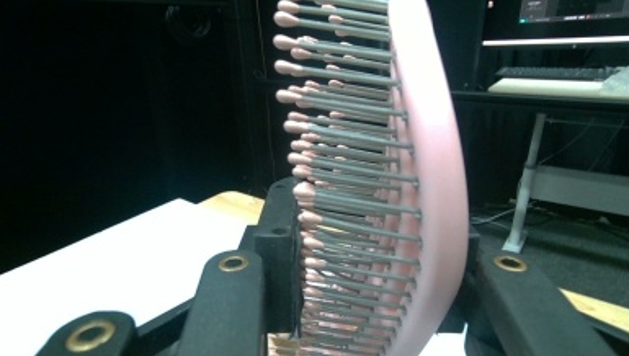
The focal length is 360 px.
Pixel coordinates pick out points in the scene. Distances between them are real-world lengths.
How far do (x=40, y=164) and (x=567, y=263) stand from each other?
6.313 feet

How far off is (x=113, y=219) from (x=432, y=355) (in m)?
1.146

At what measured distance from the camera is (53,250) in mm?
1025

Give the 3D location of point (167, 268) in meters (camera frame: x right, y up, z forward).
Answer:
(-0.166, -0.103, 0.401)

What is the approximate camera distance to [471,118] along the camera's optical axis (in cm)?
150.2

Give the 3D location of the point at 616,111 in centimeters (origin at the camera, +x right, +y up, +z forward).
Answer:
(67.0, 14.7, 77.3)

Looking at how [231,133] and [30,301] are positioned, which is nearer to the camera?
[30,301]

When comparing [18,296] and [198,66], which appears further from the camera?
[198,66]

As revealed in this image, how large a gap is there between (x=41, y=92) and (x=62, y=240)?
0.423 metres

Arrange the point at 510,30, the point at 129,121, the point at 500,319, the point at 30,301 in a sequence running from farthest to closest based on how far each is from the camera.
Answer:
1. the point at 510,30
2. the point at 129,121
3. the point at 30,301
4. the point at 500,319

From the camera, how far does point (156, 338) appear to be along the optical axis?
0.063 metres

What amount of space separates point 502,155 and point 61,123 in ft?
5.157

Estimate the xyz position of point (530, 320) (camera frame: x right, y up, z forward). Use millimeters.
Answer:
(35, -23, 56)

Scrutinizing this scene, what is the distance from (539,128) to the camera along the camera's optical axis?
1.289 m

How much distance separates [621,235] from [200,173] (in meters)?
1.937

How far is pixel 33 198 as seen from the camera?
966 mm

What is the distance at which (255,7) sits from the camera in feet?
4.069

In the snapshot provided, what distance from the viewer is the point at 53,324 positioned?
1.072 ft

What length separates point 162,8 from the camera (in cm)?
114.3

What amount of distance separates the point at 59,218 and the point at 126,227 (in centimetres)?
71.7

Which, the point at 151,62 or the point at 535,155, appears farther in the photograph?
the point at 535,155

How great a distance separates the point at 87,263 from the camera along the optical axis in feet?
1.359

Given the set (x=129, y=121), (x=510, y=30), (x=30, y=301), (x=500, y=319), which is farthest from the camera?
(x=510, y=30)
